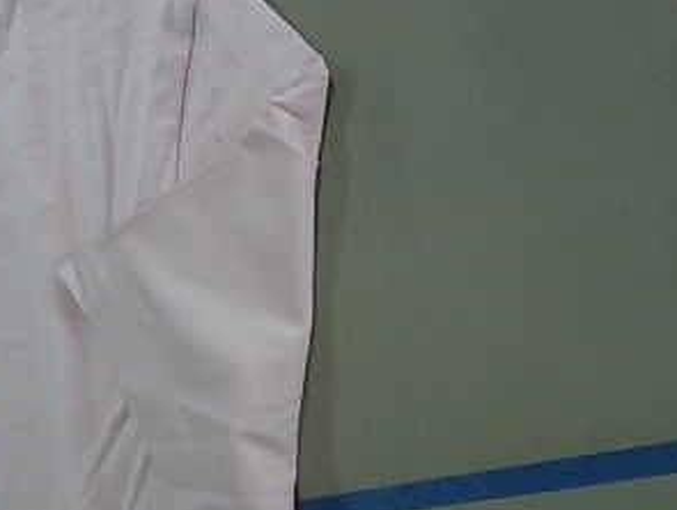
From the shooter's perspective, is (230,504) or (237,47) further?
(237,47)

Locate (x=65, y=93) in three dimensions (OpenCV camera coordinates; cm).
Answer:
(-12.1, -7.2, 47.8)

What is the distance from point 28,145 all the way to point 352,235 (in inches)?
6.76

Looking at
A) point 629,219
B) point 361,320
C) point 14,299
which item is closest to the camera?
point 629,219

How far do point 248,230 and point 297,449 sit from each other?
8.6 centimetres

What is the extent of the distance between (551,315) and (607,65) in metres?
0.09

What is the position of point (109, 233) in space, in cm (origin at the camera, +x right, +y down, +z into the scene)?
(-9.6, -0.9, 45.6)

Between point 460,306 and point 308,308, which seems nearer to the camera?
point 460,306

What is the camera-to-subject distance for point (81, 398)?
1.501ft

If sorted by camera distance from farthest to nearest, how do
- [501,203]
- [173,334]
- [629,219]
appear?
1. [173,334]
2. [501,203]
3. [629,219]

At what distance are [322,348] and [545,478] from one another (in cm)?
9.8

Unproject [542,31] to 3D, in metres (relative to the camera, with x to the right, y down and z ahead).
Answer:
(0.072, -0.079, 0.368)

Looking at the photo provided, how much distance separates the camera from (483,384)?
0.37 m

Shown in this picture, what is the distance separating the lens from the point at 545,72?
1.203 feet

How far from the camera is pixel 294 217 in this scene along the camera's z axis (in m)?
0.41

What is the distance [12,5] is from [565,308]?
30.0cm

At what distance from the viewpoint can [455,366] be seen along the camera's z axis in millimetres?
375

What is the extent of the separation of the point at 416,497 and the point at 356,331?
6.4 centimetres

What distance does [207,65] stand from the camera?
43.9 centimetres

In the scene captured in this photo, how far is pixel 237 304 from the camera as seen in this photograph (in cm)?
41.7

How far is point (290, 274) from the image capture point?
0.41 metres

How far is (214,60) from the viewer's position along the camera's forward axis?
0.44 meters

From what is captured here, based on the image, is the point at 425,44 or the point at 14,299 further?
the point at 14,299
